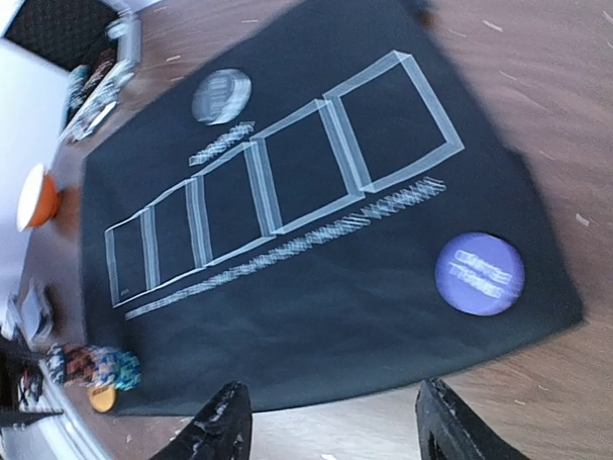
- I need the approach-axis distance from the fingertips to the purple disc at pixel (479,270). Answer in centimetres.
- Approximately 9.4 cm.
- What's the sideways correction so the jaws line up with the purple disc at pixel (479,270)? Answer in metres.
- From here, 0.086 m right.
